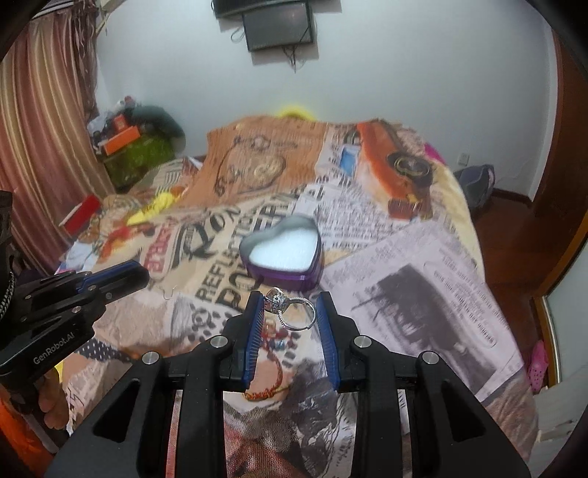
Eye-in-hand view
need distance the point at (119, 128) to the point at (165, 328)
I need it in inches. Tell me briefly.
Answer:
That's roughly 62.2 inches.
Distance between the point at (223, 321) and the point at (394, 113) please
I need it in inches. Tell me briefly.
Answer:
Estimated: 58.1 inches.
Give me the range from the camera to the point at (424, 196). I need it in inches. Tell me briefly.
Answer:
It's about 19.7 inches away.
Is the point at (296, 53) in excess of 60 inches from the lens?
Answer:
No
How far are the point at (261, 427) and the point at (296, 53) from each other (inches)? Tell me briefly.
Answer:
About 60.3 inches.
